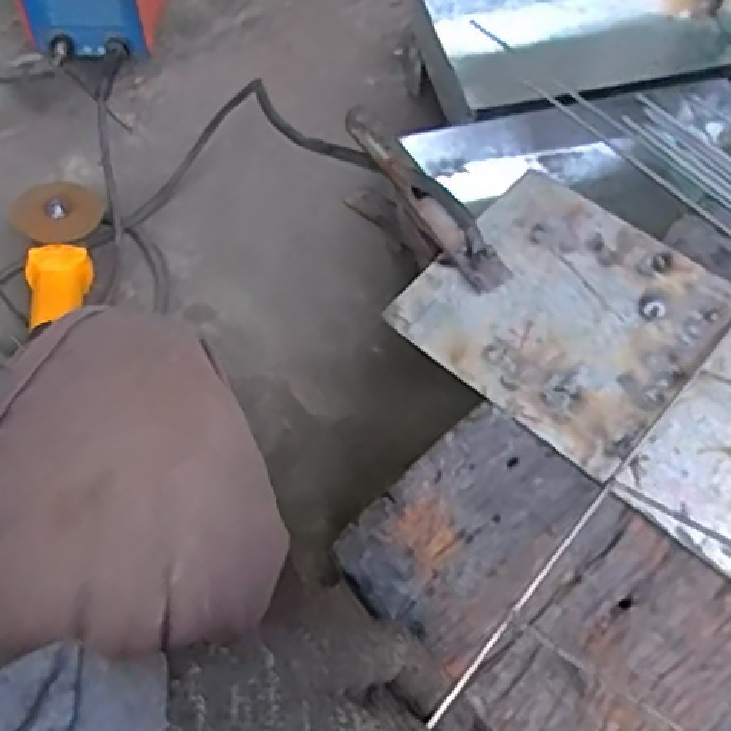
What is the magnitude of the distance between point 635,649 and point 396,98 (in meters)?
0.88

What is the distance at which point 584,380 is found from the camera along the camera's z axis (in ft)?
1.76

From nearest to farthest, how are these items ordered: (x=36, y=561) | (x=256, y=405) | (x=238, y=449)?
(x=36, y=561) < (x=238, y=449) < (x=256, y=405)

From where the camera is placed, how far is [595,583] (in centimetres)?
49.0

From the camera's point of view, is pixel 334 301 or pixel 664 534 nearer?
pixel 664 534

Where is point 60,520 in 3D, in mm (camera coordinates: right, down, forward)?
(-140, 71, 398)

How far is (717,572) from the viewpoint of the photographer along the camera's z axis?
19.34 inches

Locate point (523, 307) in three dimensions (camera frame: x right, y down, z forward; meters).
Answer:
(0.096, -0.037, 0.560)

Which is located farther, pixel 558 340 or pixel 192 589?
pixel 558 340

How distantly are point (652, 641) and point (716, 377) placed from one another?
0.16 metres

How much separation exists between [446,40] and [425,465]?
2.426 feet

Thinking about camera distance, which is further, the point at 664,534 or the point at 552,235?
the point at 552,235

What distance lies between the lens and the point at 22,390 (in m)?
0.43

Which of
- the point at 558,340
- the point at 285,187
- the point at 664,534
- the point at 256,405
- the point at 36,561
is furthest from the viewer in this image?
the point at 285,187

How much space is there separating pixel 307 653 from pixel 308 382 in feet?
2.05

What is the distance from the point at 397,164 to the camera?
59.2cm

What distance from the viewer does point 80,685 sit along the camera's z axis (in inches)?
13.25

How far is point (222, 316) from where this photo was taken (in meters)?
1.00

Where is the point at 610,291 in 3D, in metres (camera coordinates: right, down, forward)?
(0.149, -0.046, 0.566)

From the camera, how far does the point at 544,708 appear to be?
0.46 m

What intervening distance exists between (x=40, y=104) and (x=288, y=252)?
39.0 centimetres

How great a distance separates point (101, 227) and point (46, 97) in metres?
0.24

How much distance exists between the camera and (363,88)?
117.6 centimetres
